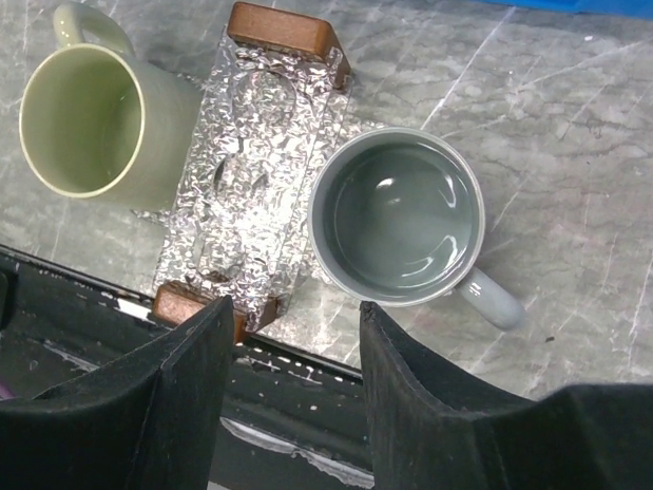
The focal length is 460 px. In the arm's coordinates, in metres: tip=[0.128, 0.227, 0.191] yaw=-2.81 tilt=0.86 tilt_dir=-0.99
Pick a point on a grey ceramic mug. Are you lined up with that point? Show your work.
Grey ceramic mug: pixel (397, 211)
Going straight down, the gripper lands at: (356, 277)
Gap right in the image: about 0.016 m
Gap up in the image: about 0.039 m
Image right, in the arm's axes = (cos(yaw), sin(yaw)) = (cos(-2.81), sin(-2.81)) = (-0.946, -0.326)
Image up, in the arm's axes = (-sin(yaw), cos(yaw)) = (0.326, -0.946)
Move = gap right * image right + gap up * image up = 0.016 * (-0.946, -0.326) + 0.039 * (0.326, -0.946) = (-0.002, -0.042) m
Goal = tip + move = (0.128, 0.227) + (-0.002, -0.042) = (0.126, 0.185) m
Distance to move = sqrt((-0.002)^2 + (-0.042)^2) = 0.042 m
Lined up (within 0.02 m)? 0.042 >= 0.02, so no
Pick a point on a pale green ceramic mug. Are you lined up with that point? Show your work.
Pale green ceramic mug: pixel (108, 110)
Going straight down, the gripper lands at: (356, 277)
Gap right in the image: about -0.199 m
Gap up in the image: about 0.117 m
Image right, in the arm's axes = (cos(yaw), sin(yaw)) = (cos(-2.81), sin(-2.81)) = (-0.946, -0.326)
Image up, in the arm's axes = (-sin(yaw), cos(yaw)) = (0.326, -0.946)
Move = gap right * image right + gap up * image up = -0.199 * (-0.946, -0.326) + 0.117 * (0.326, -0.946) = (0.226, -0.046) m
Goal = tip + move = (0.128, 0.227) + (0.226, -0.046) = (0.354, 0.181) m
Distance to move = sqrt(0.226^2 + (-0.046)^2) = 0.231 m
Lined up (within 0.02 m)? 0.231 >= 0.02, so no
